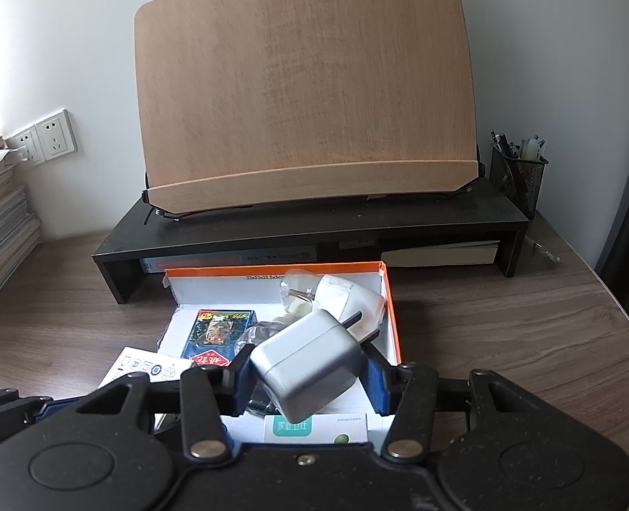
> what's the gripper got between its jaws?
it looks like a white or light grey plug-in charger.
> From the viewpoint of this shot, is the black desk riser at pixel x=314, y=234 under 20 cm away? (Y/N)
N
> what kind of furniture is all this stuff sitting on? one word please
desk
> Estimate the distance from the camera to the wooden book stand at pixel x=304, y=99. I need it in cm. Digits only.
33.0
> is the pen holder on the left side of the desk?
no, the pen holder is on the right side.
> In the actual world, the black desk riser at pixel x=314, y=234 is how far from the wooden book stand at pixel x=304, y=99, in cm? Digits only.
14.8
